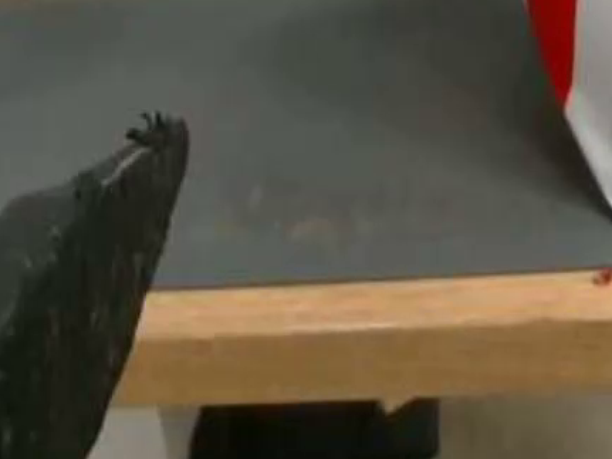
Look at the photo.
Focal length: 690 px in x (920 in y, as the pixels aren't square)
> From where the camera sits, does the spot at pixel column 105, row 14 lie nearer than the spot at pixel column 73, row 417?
No
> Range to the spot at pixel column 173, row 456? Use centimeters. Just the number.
124.8
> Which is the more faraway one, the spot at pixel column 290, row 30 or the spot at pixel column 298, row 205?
spot at pixel column 290, row 30
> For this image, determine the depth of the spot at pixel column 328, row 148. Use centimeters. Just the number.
35.1
